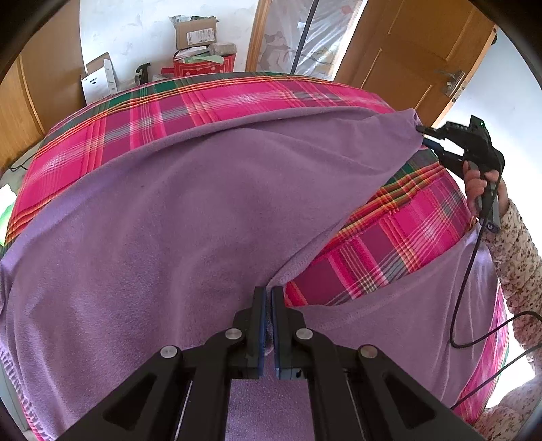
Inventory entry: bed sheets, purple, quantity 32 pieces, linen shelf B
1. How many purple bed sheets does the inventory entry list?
The entry lists 32 pieces.
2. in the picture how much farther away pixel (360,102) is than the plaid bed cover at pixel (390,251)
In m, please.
0.167
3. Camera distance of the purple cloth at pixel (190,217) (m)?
0.145
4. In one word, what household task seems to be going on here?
Folding
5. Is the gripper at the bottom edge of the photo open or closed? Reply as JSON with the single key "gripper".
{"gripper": "closed"}
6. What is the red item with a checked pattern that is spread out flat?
It is a plaid cloth, such as a blanket or bed cover.
